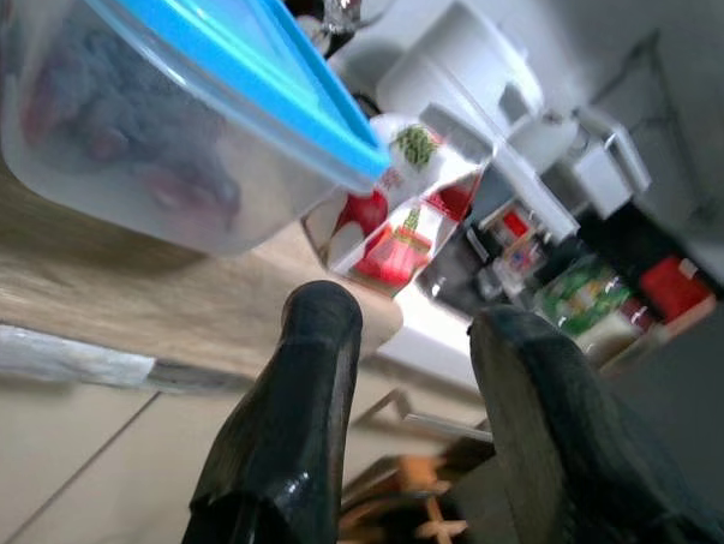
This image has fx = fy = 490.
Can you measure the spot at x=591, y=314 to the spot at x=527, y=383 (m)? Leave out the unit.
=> 0.891
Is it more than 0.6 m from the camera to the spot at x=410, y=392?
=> No
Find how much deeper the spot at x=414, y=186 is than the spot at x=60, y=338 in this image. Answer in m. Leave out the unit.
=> 0.057
